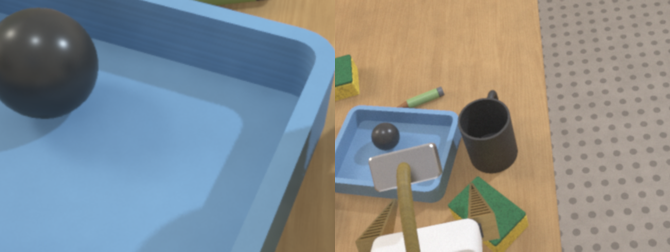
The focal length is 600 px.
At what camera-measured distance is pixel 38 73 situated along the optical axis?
22.5 cm

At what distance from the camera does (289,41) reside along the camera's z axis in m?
0.237

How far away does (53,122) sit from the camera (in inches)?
9.97

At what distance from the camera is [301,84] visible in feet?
0.814

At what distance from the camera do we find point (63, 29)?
231 millimetres

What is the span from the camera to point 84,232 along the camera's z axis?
0.709 ft

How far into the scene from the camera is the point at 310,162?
233 mm

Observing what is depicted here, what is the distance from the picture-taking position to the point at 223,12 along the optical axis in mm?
249
